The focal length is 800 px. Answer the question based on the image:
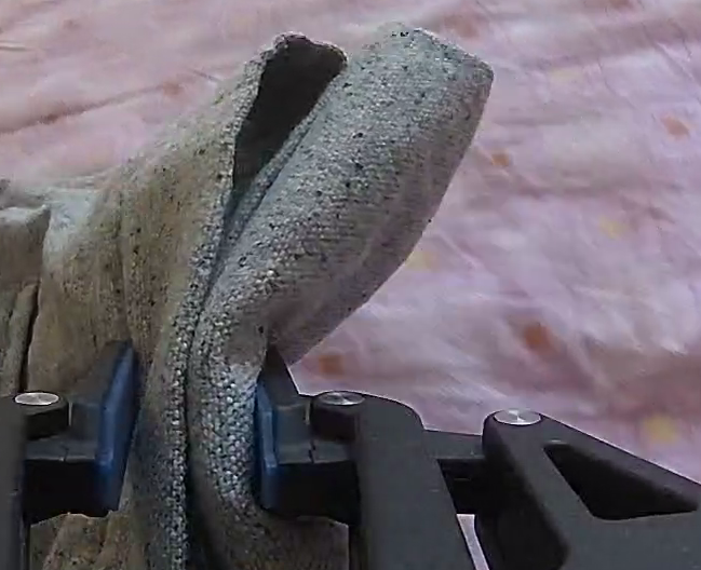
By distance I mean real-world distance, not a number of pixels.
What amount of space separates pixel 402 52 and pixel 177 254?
5.3 cm

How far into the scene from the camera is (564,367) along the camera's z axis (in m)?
0.29

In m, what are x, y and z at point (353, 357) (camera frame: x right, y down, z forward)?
(0.002, 0.028, 0.314)

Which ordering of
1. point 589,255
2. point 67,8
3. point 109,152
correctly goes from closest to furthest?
point 589,255 → point 109,152 → point 67,8

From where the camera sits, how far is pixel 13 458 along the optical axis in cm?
7.9

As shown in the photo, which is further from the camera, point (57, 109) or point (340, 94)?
point (57, 109)

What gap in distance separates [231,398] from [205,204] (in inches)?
1.30

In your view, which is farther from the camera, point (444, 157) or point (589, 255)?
point (589, 255)

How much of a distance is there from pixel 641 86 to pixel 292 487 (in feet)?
1.02

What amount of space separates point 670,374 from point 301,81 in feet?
0.65

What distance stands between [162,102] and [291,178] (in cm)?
32.1

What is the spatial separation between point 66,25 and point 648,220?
392 millimetres

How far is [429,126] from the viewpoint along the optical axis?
13.5 cm

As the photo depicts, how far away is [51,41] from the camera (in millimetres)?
493

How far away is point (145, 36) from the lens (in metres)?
0.47

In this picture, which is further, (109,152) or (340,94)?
(109,152)

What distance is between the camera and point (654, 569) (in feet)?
0.22

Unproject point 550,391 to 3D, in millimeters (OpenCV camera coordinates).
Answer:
(73, 39, 286)

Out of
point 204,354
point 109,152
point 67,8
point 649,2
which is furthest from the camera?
point 67,8

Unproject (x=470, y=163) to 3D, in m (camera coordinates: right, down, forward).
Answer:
(0.054, -0.052, 0.352)

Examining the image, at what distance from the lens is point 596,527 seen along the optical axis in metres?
0.07

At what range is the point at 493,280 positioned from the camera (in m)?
0.32

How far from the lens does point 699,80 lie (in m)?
0.34
